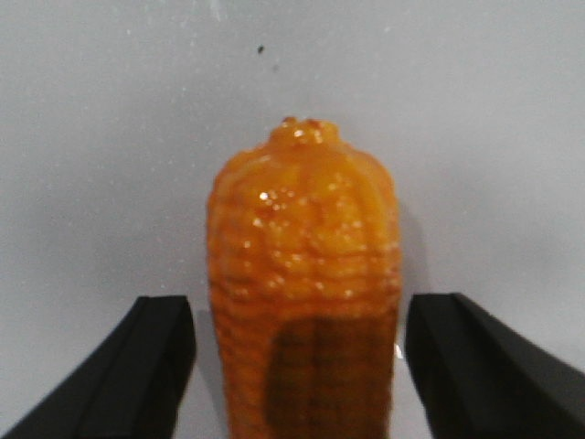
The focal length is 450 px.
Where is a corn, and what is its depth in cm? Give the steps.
Pixel: (303, 249)
Edges: (209, 278), (400, 278)
Size in the image = 400 - 209 = 191 px
Real size ≈ 4.1 cm
Depth = focal length * real size / size in the image = 450 * 4.1 / 191 = 9.7 cm
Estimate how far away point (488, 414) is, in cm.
7.3
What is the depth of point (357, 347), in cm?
9.3
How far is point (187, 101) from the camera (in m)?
0.132
